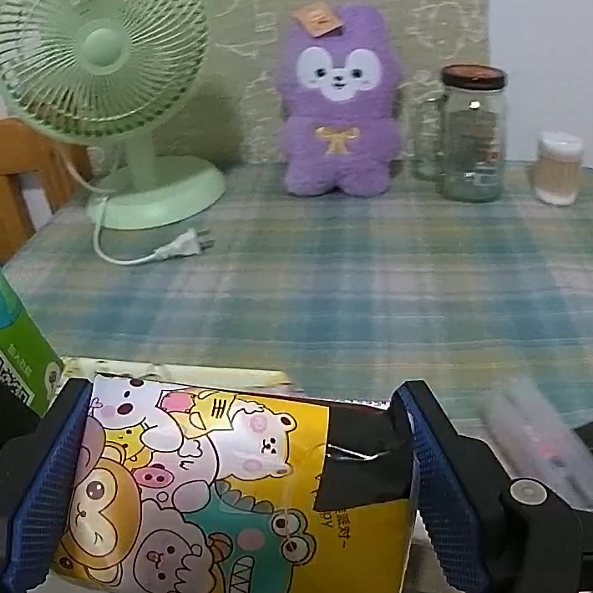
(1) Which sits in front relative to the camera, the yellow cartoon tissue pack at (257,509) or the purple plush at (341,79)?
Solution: Should be the yellow cartoon tissue pack.
